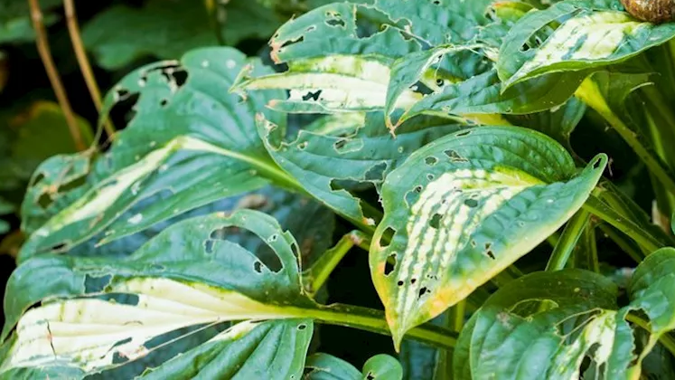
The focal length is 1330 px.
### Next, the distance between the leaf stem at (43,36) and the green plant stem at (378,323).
approx. 41.2 cm

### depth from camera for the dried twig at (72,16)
approx. 79.5 cm

